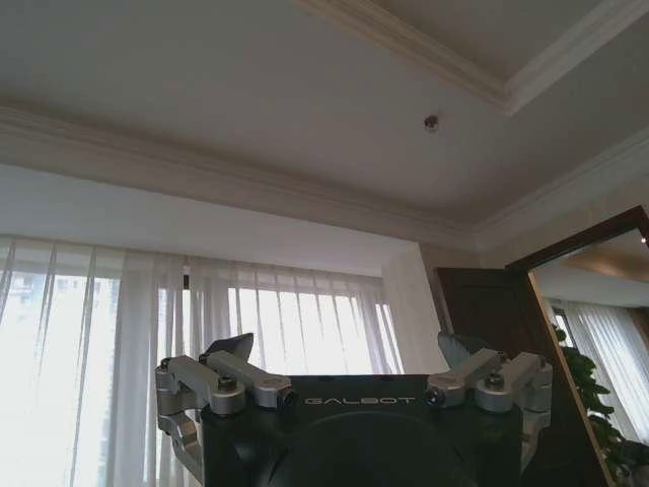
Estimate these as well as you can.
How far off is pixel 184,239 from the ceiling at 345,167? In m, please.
1.028
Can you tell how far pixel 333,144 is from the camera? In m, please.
2.072
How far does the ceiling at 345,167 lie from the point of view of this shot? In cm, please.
228.2
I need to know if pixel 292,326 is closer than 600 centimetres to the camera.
yep
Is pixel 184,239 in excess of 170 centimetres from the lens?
yep
